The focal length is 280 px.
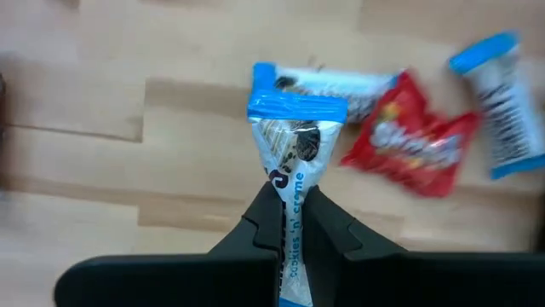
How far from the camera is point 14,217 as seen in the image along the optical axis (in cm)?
18.8

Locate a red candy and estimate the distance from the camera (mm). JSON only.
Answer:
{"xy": [412, 147], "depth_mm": 163}

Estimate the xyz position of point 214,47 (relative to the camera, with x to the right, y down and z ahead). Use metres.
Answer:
(-0.036, -0.065, 0.173)

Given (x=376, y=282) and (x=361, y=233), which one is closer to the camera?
(x=376, y=282)

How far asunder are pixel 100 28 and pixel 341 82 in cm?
15.3

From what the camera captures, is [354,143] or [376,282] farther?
[354,143]

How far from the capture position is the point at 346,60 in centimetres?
17.5

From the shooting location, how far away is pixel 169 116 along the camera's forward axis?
0.589 feet

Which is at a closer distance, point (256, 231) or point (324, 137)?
point (256, 231)

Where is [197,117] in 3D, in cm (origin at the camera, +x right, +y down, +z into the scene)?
(-4.8, -2.2, 18.0)

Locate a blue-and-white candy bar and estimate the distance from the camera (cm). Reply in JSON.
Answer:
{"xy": [293, 146], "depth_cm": 9.1}

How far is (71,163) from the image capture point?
0.601ft

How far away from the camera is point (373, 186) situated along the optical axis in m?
0.188

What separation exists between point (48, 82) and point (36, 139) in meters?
0.039

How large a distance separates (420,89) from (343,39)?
5.5 cm

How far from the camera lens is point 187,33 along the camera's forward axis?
0.564ft

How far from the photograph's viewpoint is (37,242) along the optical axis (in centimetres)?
19.1

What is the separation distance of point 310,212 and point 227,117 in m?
0.113

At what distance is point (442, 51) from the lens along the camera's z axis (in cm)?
17.5
